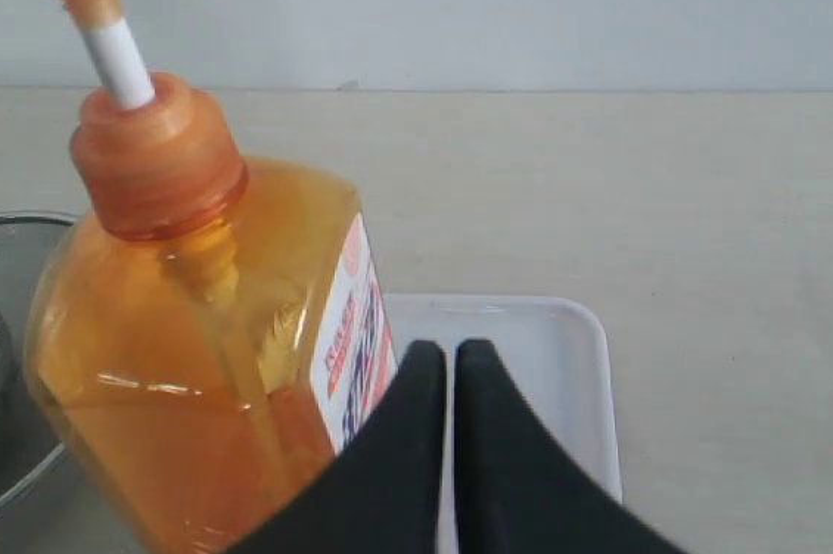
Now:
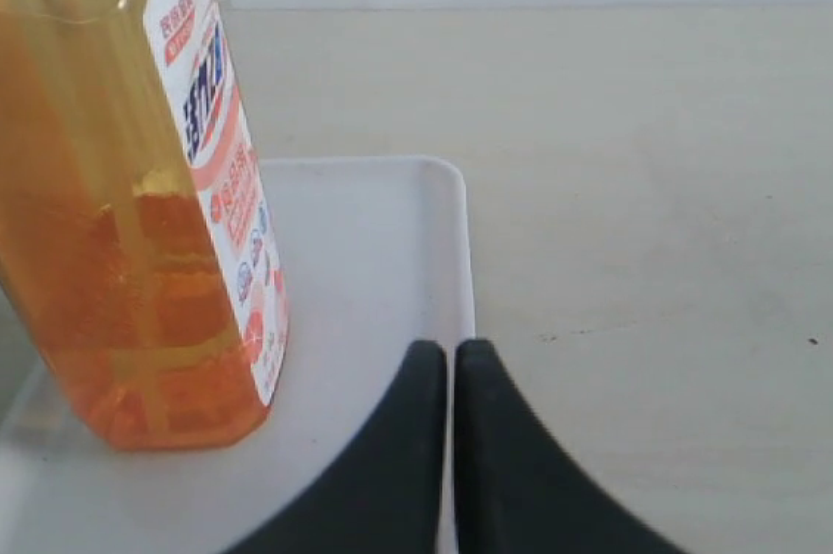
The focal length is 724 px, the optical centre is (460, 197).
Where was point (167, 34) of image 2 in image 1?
[330, 365]
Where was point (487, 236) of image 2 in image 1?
[632, 408]
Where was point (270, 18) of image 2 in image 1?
[395, 102]
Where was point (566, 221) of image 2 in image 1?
[722, 394]
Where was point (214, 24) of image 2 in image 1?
[370, 293]
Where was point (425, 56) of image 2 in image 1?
[555, 155]
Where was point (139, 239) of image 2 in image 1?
hidden
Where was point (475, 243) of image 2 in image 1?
[620, 418]
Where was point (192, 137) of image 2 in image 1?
hidden
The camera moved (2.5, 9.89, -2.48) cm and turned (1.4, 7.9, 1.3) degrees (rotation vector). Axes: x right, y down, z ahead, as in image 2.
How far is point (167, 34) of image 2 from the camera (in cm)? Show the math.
Same point in image 1: (330, 365)
Lens distortion: small
Corrected for the turn = (330, 365) rotated by (-1.4, -7.9, -1.3) degrees = (227, 394)
Shift in y = 394 − 34 = 360 px
Pixels from centre = 394 − 197 = 197 px
Depth = (focal length × move down − pixels from centre × move ahead) / shift = (724 × 9.89 − 197 × (-2.48)) / 360 = (7160.36 − (-488.56)) / 360 = 7648.92 / 360 = 21.2 cm
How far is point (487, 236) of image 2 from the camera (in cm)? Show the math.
Same point in image 1: (632, 408)
Lens distortion: small
Corrected for the turn = (632, 408) rotated by (-1.4, -7.9, -1.3) degrees = (535, 419)
Shift in y = 419 − 236 = 183 px
Pixels from centre = 419 − 197 = 222 px
Depth = (focal length × move down − pixels from centre × move ahead) / shift = (724 × 9.89 − 222 × (-2.48)) / 183 = (7160.36 − (-550.56)) / 183 = 7710.92 / 183 = 42.1 cm
